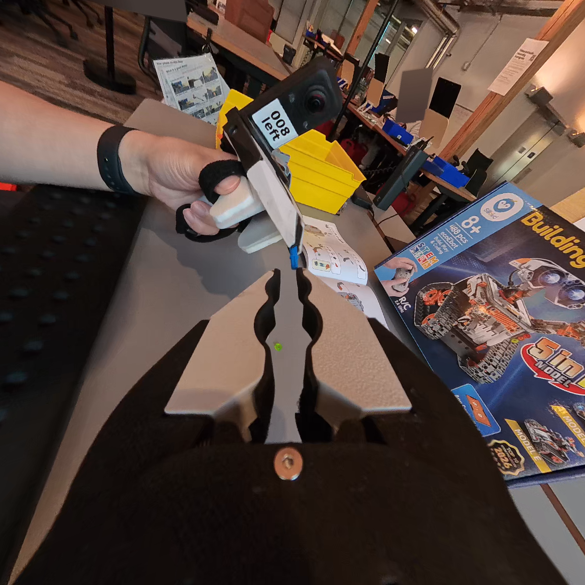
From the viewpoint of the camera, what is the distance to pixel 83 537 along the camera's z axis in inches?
1.63

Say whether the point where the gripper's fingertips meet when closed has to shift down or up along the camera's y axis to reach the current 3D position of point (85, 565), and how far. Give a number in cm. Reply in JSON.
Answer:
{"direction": "down", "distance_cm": 5.6}

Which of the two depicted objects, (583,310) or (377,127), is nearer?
(583,310)

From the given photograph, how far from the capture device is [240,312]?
0.324 ft

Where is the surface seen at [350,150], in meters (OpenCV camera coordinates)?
(0.828, -2.043, 3.520)

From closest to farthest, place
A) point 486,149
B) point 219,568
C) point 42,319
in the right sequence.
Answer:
point 219,568, point 42,319, point 486,149

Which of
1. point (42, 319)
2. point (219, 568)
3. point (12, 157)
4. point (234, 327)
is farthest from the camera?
point (12, 157)

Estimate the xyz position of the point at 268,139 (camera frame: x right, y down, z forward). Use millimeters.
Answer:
(-25, -158, 253)

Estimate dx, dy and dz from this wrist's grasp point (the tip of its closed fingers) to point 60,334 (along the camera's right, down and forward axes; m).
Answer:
(-0.164, 0.043, 0.022)

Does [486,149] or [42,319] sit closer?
[42,319]

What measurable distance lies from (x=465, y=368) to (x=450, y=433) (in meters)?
0.310

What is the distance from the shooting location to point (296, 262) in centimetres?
16.2

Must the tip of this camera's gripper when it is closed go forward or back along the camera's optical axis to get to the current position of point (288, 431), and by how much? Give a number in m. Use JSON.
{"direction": "forward", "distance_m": 0.068}

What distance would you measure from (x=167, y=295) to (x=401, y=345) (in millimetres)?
243

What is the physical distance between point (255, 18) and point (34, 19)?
7.019 feet

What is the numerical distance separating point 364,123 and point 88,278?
339.6 centimetres

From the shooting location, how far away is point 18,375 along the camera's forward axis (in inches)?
5.98

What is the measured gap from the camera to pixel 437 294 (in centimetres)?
35.9

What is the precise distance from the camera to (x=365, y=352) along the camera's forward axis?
0.265 feet

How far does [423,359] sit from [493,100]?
374.6 cm

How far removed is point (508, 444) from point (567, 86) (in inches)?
268.55

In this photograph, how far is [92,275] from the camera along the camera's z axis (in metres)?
0.214

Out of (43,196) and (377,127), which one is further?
(377,127)

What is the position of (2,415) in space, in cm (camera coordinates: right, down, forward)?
(-16.4, 6.9, 13.9)

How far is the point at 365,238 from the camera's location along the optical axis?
579 mm

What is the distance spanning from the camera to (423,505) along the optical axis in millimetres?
45

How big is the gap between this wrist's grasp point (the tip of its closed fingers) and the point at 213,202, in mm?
93
